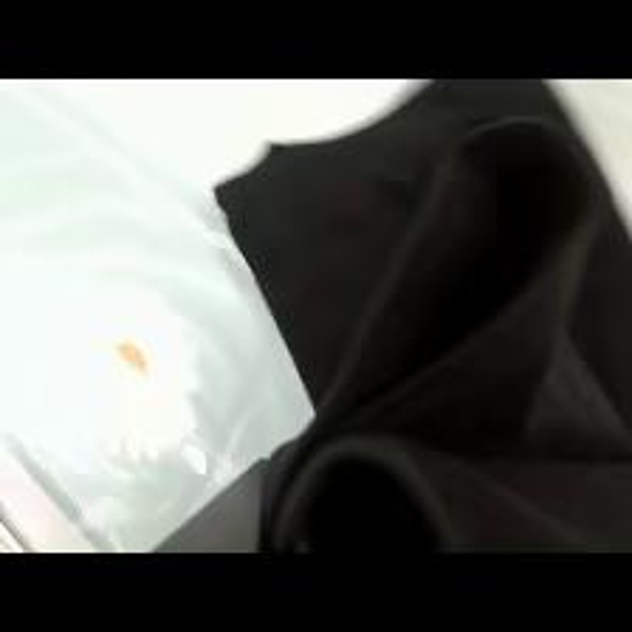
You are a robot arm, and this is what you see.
Measured in 3D, the distance from the spot at (77, 255) to the spot at (235, 148) is 15.4 cm.
In this image, the depth of the spot at (342, 162) is roughly 34.4 cm.
When the spot at (190, 503) and the spot at (215, 531) are compared by distance to the camera, the closer is the spot at (215, 531).
Seen from the camera, the spot at (77, 255) lies at a depth of 46.6 cm.
Between the spot at (190, 503) and the spot at (215, 531), the distance is 31.2 cm.
